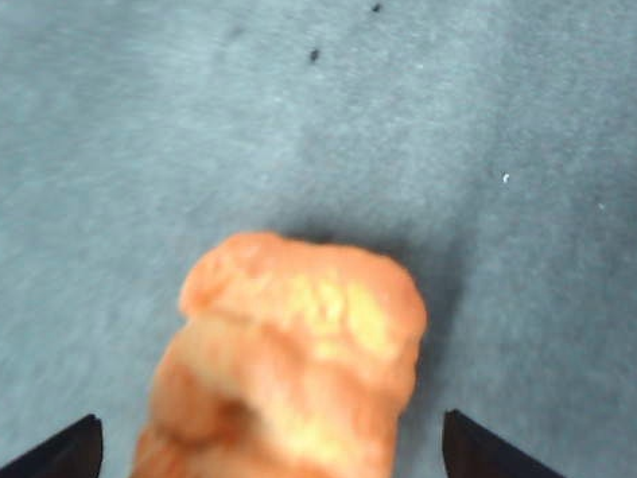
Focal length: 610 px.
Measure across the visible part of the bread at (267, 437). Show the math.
Real size ≈ 5.3 cm
Edges: (149, 414), (392, 463)
Size in the image = √((392 - 149)² + (463 - 414)²) = 248 px
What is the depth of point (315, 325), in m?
0.128
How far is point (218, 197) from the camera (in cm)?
17.1
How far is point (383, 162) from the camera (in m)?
0.166
